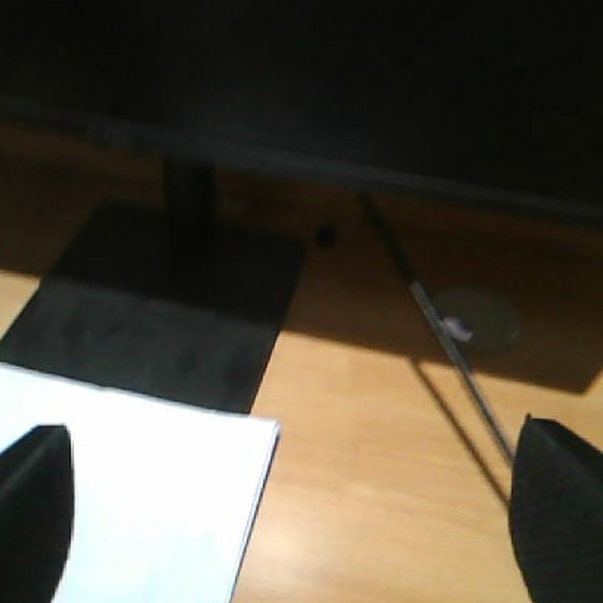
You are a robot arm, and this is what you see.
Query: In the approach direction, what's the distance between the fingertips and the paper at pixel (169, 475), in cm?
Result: About 25.7 cm.
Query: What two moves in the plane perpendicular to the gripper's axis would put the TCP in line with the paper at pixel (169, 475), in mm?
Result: Left: 72 mm, down: 178 mm.
